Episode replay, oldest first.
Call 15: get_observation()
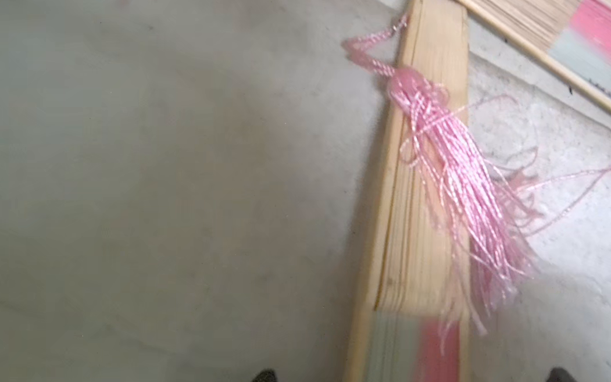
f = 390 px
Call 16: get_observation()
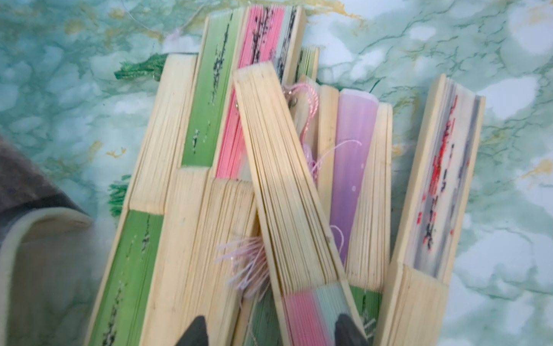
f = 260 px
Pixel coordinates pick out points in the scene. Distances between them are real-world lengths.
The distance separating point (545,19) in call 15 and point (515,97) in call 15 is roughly 67 mm.
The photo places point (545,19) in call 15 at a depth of 182 mm.
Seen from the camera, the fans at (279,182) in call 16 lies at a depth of 129 mm.
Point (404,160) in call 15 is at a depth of 133 mm.
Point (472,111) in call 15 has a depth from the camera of 145 mm.
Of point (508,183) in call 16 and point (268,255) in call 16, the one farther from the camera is point (508,183) in call 16.
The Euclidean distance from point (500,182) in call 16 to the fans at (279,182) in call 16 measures 137 mm.
